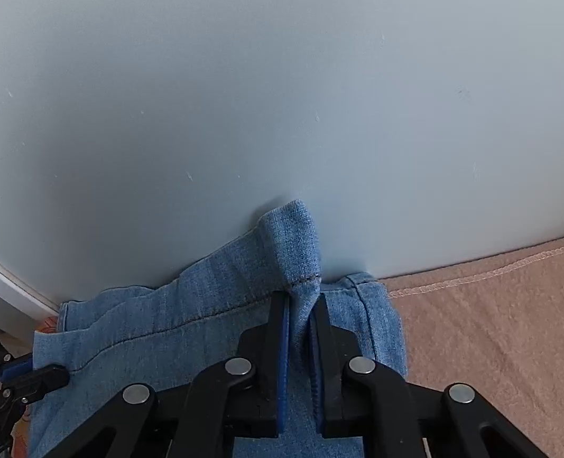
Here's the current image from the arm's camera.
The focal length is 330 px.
- The spot at x=165, y=35 is how far from the camera, in cm?
- 7.2 cm
- From where this photo was taken, how far away is the spot at x=69, y=306, in cm?
- 18.7 cm
- how far away is the spot at x=73, y=102 from the camera in this shot
(in cm)
- 8.5 cm
- How much distance separates the camera from the spot at x=415, y=324, in cm?
- 14.4 cm
- Need depth of the spot at x=212, y=287 from the camera. (in cm)
- 14.5 cm
- Is the spot at x=273, y=427 nearer the camera than the spot at x=73, y=371, or is it the reverse?
- the spot at x=273, y=427
- Find the real distance, not the image one, between the spot at x=415, y=324 and the spot at x=212, y=287. (in cm)
- 9.9 cm
